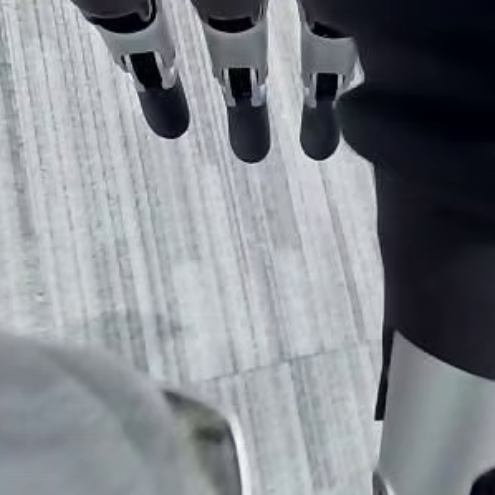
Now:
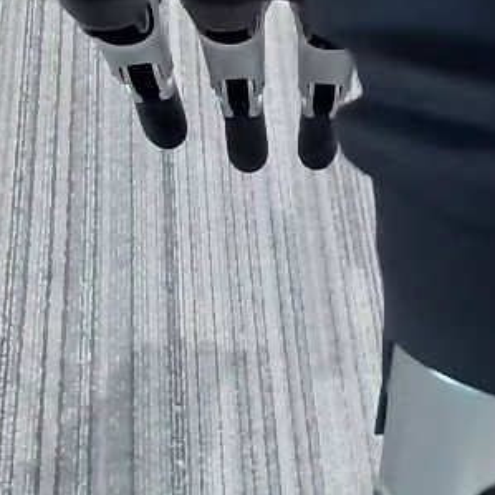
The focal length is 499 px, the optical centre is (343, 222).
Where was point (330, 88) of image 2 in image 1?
on the gripper
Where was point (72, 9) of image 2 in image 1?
on the gripper
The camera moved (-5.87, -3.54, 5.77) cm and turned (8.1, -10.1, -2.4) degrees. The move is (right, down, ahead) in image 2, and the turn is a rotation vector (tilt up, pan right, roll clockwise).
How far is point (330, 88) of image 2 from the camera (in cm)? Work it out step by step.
Match in image 1: it moves with the camera, so can't triangulate
Depth by eye ≈ 13.5 cm
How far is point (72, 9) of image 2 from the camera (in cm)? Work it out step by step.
Match in image 1: it moves with the camera, so can't triangulate
Depth by eye ≈ 9.3 cm
